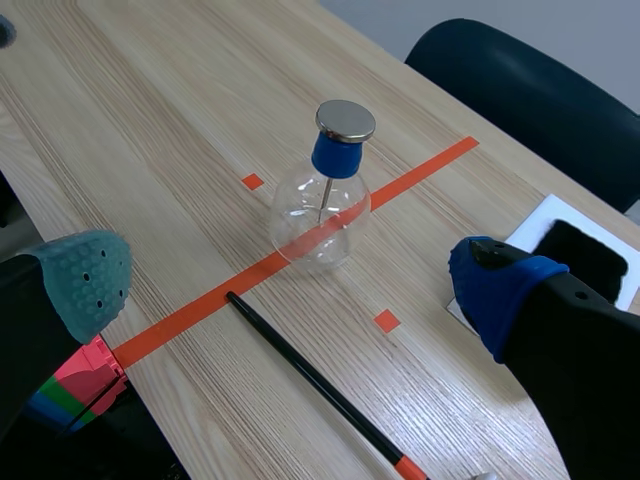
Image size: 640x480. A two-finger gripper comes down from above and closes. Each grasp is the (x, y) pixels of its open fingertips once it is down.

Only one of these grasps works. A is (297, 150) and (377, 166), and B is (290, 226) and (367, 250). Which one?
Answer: A

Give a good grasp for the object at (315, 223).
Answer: [[299, 149], [378, 158]]

